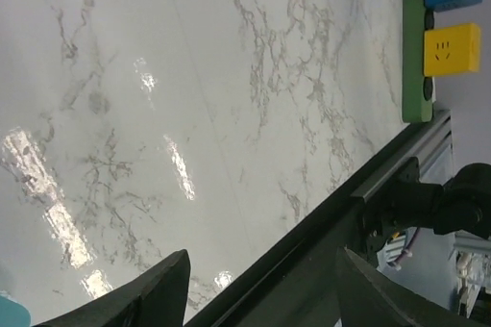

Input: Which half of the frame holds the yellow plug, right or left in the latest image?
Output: right
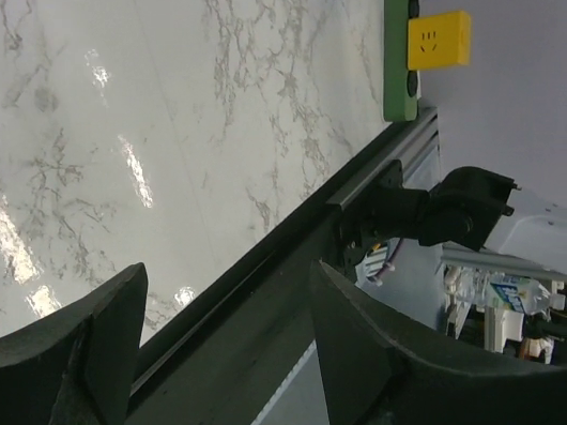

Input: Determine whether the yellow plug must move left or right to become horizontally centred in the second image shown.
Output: left
